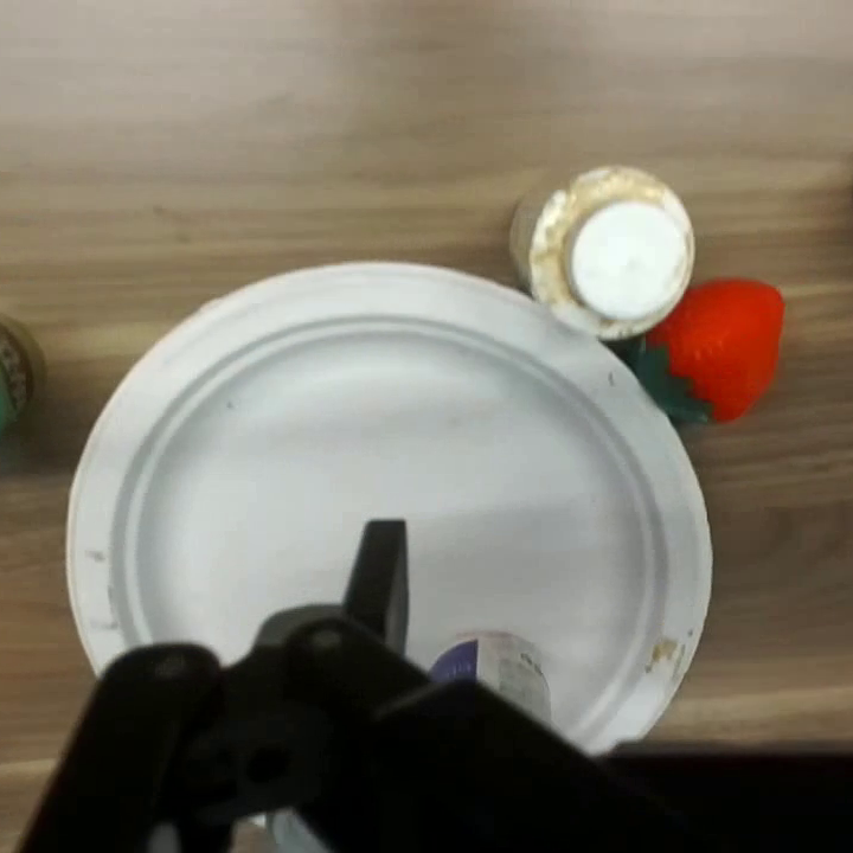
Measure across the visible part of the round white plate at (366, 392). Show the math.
Actual size: about 20.8 cm
Edge pixels: (89, 440), (708, 540)
Size in the image = sqrt((708 - 89)^2 + (540 - 440)^2) = 627 px
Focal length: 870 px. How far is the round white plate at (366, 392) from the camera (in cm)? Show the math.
Distance from the camera = focal length * actual size / size in the image = 870 * 20.8 / 627 = 28.9 cm
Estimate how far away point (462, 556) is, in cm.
31.6
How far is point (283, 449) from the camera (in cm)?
30.2
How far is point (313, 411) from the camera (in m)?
0.298
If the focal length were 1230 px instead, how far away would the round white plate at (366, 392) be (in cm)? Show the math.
Distance from the camera = focal length * actual size / size in the image = 1230 * 20.8 / 627 = 40.8 cm
